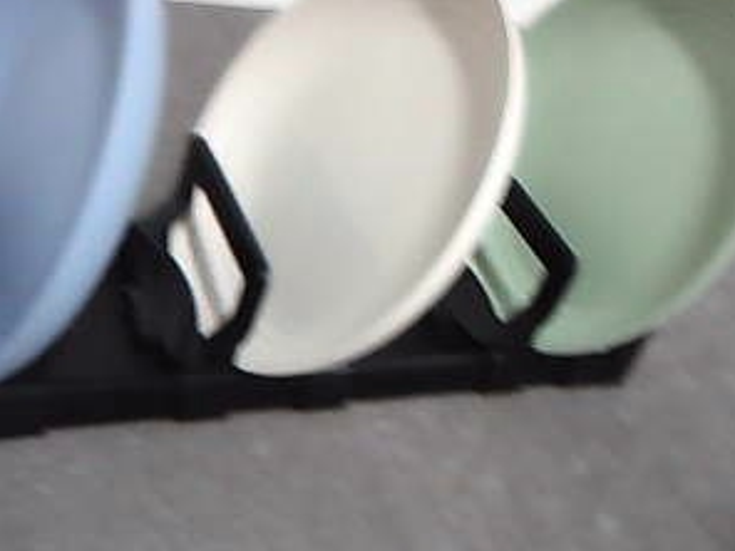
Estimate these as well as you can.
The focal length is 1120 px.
Along the viewing direction, how far away is the pale green plate at <651, 150>?
a. 11.9 centimeters
b. 5.4 centimeters
c. 56.9 centimeters
d. 26.0 centimeters
Answer: c.
i need the depth for the cream yellow plate at <366, 152>
a. 31.0 centimeters
b. 146.5 centimeters
c. 52.0 centimeters
d. 87.3 centimeters
Answer: c.
the depth at the spot at pixel <338, 110>?
a. 88.3 centimeters
b. 54.1 centimeters
Answer: b.
Depth reading at the blue plate at <33, 127>?
a. 46.4 centimeters
b. 95.0 centimeters
Answer: a.
Is it the spot at pixel <95, 224> or the spot at pixel <458, 289> that's farther from the camera?
a. the spot at pixel <95, 224>
b. the spot at pixel <458, 289>
Answer: b.
Distance between the blue plate at <33, 127> and the cream yellow plate at <366, 152> please
a. 10.1 centimeters
b. 14.5 centimeters
Answer: b.
The spot at pixel <664, 162> is how far from the camera?
a. 116.2 centimeters
b. 38.8 centimeters
c. 80.6 centimeters
d. 56.0 centimeters
Answer: d.
Tell me if the spot at pixel <381, 140> is nearer to the camera than 26 centimeters.
a. No
b. Yes
Answer: a.
